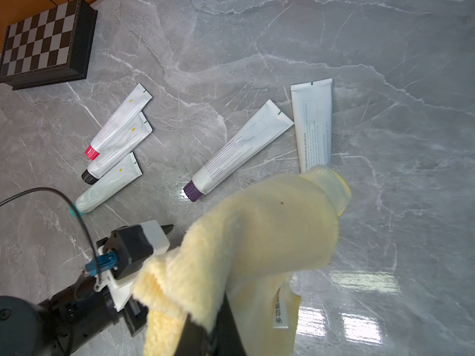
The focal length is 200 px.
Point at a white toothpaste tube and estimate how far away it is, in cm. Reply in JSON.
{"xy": [268, 124], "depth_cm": 28.2}
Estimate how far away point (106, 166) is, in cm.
38.2
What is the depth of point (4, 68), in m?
0.560
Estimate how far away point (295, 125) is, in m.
0.275
